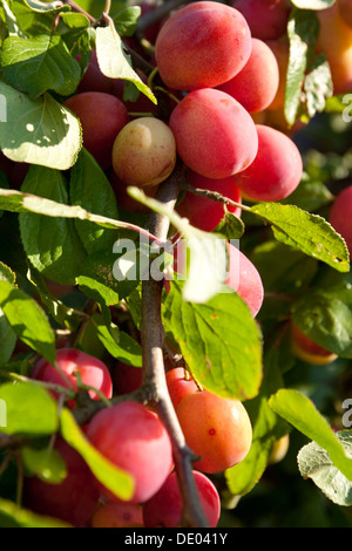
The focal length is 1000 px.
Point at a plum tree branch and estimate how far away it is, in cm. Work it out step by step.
Pixel: (158, 366)
Edge pixels: (158, 190), (187, 524)
Apparent size = √((187 − 158)² + (524 − 190)²) = 335 px
True size ≈ 13.1 cm
Depth = focal length × true size ÷ apparent size = 1000 × 13.1 ÷ 335 = 39.1 cm
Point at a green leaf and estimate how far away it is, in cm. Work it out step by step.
Pixel: (261, 428)
Edge pixels: (242, 495), (282, 346)
Apparent size = √((282 − 242)² + (495 − 346)²) = 154 px
True size ≈ 8.3 cm
Depth = focal length × true size ÷ apparent size = 1000 × 8.3 ÷ 154 = 53.9 cm
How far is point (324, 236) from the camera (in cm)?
45.5
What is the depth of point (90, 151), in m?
0.472
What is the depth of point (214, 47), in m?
0.456
